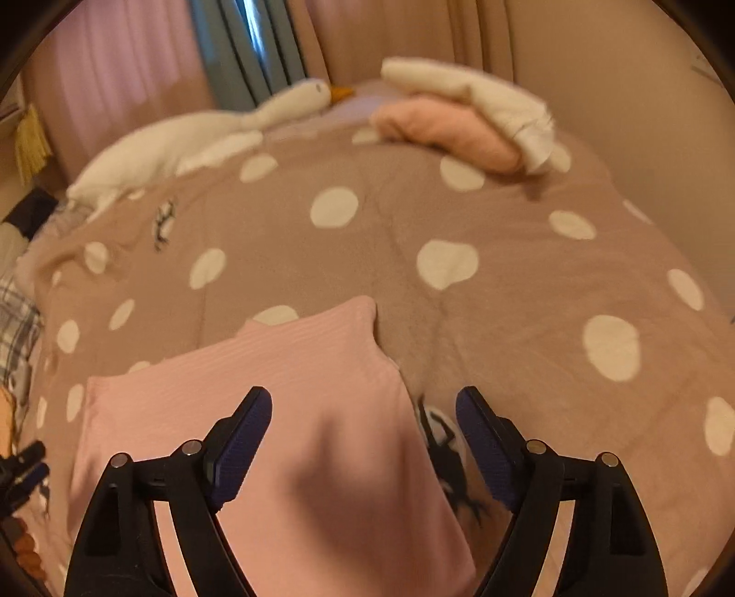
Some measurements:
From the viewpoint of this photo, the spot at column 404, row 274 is 11.3 in away.
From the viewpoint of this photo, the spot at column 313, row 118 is 25.3 in away.
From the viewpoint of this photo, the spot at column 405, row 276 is 11.2 in away.
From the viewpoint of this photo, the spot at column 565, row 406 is 6.8 in away.
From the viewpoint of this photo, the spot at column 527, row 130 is 10.5 in away.
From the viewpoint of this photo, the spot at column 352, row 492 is 6.6 in away.
